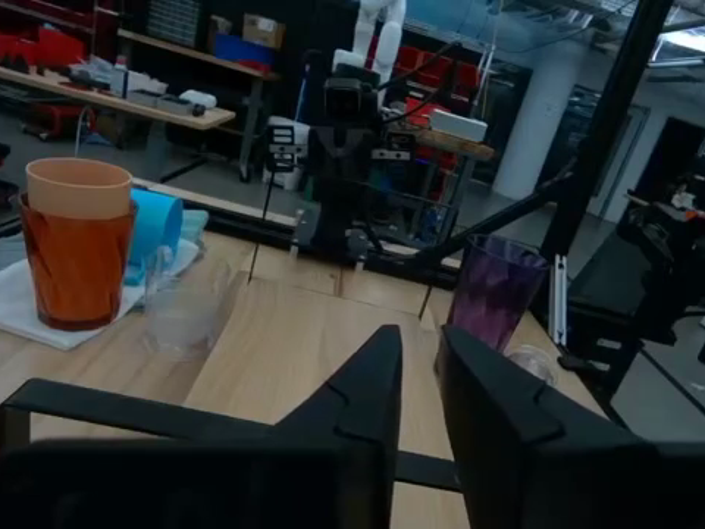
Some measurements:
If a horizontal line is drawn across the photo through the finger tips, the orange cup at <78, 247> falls above it.
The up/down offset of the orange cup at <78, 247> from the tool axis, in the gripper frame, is 64 mm down.
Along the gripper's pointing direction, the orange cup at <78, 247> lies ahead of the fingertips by 284 mm.
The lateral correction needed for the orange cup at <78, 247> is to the left.
